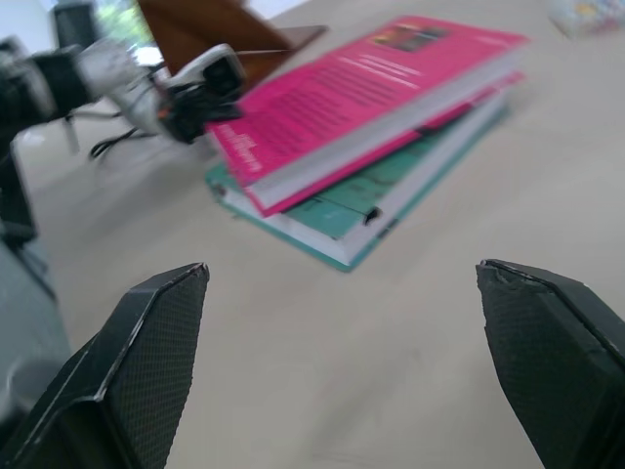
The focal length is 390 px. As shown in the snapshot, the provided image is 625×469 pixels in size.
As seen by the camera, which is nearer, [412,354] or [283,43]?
[412,354]

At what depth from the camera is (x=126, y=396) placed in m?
0.059

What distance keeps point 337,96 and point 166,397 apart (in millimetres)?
285

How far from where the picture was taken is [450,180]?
296mm

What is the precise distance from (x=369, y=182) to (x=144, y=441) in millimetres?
232

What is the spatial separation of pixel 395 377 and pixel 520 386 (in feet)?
0.398

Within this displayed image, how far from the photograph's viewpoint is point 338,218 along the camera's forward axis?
253mm

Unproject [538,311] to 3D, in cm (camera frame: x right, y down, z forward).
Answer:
(4.3, 1.4, 7.2)

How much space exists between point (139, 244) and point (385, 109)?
0.238 meters

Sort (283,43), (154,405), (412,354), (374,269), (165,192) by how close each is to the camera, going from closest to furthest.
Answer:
(154,405), (412,354), (374,269), (165,192), (283,43)

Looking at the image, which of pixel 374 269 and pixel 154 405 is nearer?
pixel 154 405

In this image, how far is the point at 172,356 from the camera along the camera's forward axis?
0.247ft

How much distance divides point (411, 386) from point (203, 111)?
308mm

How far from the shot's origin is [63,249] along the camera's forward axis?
369 mm

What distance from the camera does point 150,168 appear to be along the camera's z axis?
0.447 m

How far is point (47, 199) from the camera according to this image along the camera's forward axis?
458mm

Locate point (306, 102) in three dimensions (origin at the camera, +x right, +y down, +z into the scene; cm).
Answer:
(-0.2, -11.1, 32.4)

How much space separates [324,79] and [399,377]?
26.1 cm

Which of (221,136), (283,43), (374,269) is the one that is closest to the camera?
(374,269)

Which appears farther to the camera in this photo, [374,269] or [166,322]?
[374,269]

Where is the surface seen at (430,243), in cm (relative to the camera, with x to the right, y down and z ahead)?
(8.1, 0.6, 25.6)

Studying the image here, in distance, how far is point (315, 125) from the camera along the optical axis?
28.8 centimetres

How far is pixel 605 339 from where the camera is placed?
0.198ft
